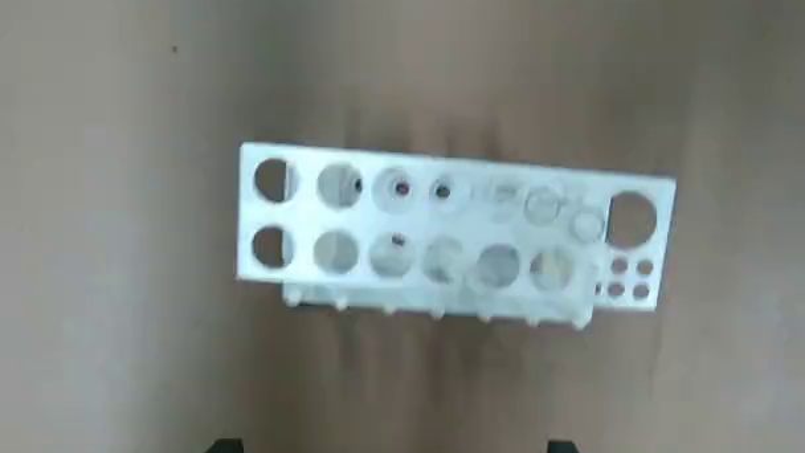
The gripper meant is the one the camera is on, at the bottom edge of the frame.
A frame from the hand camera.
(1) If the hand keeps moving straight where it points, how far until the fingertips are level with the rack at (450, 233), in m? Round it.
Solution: 0.12
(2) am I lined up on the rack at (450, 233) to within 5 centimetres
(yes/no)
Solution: no
